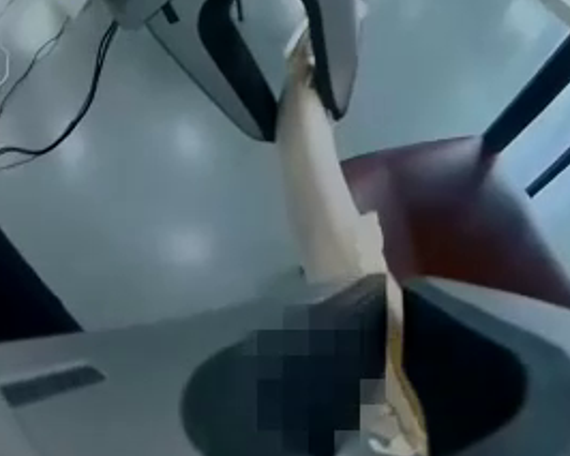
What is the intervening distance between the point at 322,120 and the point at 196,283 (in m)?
0.765

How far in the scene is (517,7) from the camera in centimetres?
160.3

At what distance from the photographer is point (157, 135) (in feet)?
3.487

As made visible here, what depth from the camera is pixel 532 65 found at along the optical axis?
1271mm

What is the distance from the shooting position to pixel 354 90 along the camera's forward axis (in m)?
1.153

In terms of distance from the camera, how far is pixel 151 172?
1.008 metres

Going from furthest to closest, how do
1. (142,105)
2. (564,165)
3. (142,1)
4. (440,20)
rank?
1. (440,20)
2. (142,105)
3. (564,165)
4. (142,1)

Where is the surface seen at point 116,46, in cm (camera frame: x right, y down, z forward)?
(-77.7, -70.7, 126.6)

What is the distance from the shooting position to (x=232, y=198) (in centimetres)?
97.1

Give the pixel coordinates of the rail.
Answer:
(318, 165)

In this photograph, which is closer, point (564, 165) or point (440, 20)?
point (564, 165)

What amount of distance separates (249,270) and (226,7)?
764mm

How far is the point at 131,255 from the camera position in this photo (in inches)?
35.10

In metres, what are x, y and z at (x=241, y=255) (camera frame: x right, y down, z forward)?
(-0.113, 0.072, 0.896)

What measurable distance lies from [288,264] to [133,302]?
15.44 inches

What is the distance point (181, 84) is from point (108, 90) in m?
0.281

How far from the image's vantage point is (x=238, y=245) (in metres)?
0.910
